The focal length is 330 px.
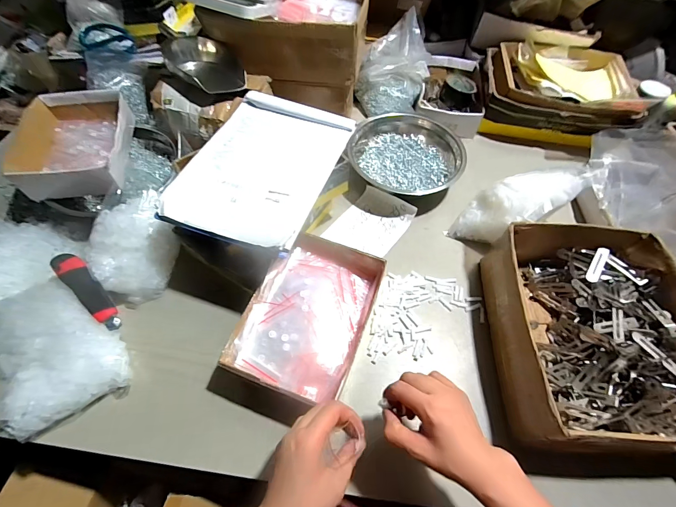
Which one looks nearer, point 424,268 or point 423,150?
point 424,268

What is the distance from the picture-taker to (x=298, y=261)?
0.570 m

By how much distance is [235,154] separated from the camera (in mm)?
551

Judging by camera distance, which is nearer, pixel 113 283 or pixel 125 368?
pixel 125 368

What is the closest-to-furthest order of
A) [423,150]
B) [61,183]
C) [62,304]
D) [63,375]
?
[63,375] < [62,304] < [61,183] < [423,150]

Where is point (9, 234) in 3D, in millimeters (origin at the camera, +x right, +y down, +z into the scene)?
(-606, -36, 621)

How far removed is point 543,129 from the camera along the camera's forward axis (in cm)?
75.8

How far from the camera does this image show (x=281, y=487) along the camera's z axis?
309 millimetres

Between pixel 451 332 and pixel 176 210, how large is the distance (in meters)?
0.480

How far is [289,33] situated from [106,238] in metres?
0.503

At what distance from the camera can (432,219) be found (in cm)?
68.2

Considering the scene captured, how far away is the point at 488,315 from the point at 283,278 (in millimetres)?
358

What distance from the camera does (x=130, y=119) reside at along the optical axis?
0.689m

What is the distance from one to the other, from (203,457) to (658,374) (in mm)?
673

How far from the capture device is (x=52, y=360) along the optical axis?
49.0cm

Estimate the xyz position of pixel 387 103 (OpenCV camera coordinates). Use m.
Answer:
(0.127, -0.378, 0.818)

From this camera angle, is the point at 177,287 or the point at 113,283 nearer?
the point at 113,283

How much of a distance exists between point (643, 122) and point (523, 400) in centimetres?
80.3

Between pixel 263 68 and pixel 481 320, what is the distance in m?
0.671

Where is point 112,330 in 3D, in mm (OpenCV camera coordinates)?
(-348, 120, 515)

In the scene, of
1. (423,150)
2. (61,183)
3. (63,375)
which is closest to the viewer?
(63,375)

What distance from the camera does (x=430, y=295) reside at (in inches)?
23.26

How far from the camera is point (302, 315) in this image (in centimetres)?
50.7
